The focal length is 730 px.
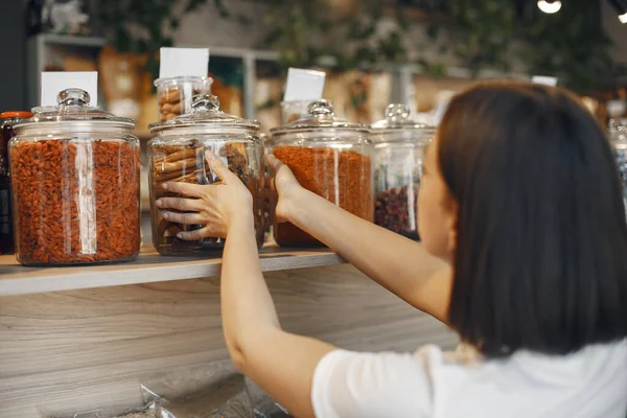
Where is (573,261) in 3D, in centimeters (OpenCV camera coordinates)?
(31, 6, 86)

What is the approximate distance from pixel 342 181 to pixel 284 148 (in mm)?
119

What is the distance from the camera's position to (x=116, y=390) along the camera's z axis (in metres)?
1.29

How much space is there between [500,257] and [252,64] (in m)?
2.94

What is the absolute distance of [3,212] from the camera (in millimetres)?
1179

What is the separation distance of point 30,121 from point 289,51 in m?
2.85

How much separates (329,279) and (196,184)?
0.53 meters

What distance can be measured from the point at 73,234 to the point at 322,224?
0.40 metres

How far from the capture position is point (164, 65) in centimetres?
133

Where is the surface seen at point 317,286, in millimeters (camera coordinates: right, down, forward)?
(8, 165, 1544)

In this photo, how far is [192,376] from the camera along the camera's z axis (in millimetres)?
1355

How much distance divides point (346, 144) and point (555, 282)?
1.82 ft

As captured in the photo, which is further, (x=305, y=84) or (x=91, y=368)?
(x=305, y=84)

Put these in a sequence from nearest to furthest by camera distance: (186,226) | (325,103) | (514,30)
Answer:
(186,226), (325,103), (514,30)

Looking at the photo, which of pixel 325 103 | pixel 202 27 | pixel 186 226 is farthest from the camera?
pixel 202 27

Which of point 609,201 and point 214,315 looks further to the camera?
point 214,315

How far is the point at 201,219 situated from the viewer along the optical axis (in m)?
1.12

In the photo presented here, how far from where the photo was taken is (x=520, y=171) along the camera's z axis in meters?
0.84

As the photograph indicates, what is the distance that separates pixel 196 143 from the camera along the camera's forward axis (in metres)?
1.14

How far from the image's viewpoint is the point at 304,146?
130 cm

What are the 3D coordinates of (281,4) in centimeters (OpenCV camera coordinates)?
(-18, -116, 414)

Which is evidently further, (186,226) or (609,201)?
(186,226)

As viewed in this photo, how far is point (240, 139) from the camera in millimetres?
1178
